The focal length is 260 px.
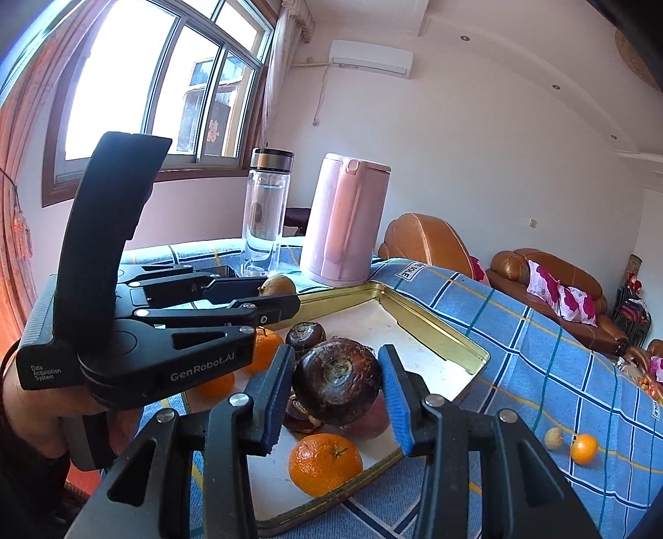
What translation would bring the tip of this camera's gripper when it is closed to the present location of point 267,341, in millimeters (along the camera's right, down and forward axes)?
(-61, 13, 88)

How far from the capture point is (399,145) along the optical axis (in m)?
2.13

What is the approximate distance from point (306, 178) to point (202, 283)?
2481 millimetres

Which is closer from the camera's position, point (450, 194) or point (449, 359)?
point (449, 359)

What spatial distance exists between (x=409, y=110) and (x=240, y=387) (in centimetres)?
263.0

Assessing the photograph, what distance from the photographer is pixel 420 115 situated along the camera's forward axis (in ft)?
6.43

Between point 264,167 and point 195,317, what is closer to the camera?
point 195,317

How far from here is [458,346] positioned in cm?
27.7

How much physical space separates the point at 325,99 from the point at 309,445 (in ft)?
8.87

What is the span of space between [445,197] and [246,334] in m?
2.58

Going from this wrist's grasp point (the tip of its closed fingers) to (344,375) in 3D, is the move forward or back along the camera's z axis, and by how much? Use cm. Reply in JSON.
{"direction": "back", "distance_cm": 2.5}

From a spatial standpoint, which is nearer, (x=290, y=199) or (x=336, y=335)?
(x=336, y=335)

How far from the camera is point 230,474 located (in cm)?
4.6

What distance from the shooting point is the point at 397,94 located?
190.3 cm

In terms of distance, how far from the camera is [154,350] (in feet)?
0.26

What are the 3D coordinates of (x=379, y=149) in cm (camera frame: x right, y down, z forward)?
(43.4, -130.8, 217.4)

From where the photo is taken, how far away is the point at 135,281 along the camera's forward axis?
0.423ft

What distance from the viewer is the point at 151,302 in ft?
0.44

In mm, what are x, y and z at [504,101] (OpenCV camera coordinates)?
(1794, -1940, 1683)

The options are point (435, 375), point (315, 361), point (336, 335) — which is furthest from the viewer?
point (336, 335)

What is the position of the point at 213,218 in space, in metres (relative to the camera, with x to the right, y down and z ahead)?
(-0.905, -0.503, 1.706)

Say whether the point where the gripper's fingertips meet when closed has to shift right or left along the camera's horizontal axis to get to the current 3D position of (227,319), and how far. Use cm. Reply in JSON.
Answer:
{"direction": "left", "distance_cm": 5.7}

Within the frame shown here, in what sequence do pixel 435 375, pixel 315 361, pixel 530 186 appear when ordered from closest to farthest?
pixel 315 361, pixel 435 375, pixel 530 186

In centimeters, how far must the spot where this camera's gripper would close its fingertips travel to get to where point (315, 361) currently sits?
2.1

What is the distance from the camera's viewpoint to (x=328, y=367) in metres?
0.11

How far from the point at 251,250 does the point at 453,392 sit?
33.9cm

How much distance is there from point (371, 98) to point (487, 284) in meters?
2.01
